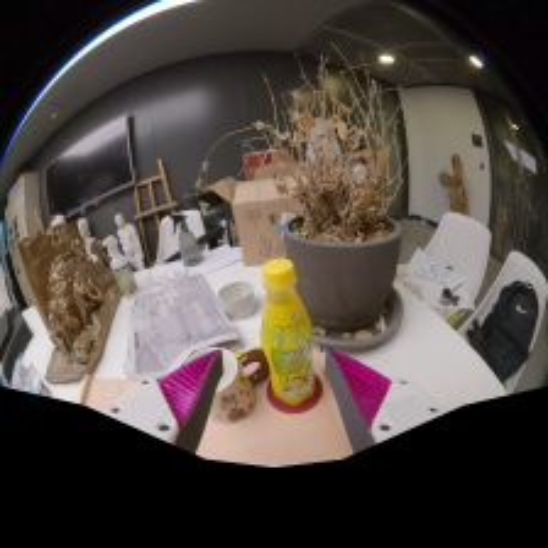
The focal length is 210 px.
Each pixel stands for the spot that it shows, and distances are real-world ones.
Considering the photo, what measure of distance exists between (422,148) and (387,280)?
3884 millimetres

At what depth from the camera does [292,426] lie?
0.830ft

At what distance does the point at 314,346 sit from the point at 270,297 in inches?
8.73

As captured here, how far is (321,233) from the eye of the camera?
14.80 inches

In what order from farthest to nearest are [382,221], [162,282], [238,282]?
1. [162,282]
2. [238,282]
3. [382,221]

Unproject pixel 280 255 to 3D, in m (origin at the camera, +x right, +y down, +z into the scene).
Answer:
(0.019, -0.057, 0.693)

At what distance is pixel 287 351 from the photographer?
221 mm

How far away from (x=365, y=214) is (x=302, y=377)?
271 millimetres

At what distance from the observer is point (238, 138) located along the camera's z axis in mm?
1970

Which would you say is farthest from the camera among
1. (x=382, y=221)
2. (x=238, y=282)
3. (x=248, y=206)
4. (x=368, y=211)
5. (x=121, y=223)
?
(x=121, y=223)

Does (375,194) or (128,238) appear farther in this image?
(128,238)

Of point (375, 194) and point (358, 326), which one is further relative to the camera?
point (358, 326)

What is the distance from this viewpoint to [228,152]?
79.25 inches

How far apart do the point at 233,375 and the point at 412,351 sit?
0.329 m

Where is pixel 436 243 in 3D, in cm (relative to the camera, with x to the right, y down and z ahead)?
(97.3, -17.9, 99.7)

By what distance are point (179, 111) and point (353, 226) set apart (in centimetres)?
240.4

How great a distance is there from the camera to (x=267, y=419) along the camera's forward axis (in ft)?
0.884

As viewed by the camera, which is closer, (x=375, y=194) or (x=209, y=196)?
(x=375, y=194)

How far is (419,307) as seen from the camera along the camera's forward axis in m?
0.430

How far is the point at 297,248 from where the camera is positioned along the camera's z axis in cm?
33.9

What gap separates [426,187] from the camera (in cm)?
277.6

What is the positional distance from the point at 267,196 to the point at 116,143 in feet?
7.307

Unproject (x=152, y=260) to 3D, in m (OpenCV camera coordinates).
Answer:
(-1.449, -0.153, 2.260)
